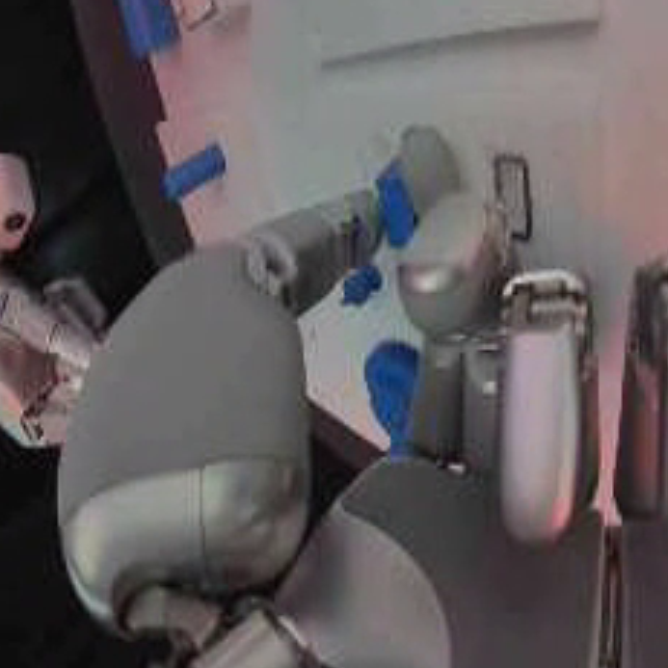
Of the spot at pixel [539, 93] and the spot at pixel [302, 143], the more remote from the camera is the spot at pixel [302, 143].
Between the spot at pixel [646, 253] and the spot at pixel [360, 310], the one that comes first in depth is the spot at pixel [646, 253].
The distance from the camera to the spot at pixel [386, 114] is 13 centimeters.
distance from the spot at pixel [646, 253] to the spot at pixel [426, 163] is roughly 7 centimeters
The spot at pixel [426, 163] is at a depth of 12 centimeters.
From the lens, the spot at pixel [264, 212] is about 22 centimeters away.
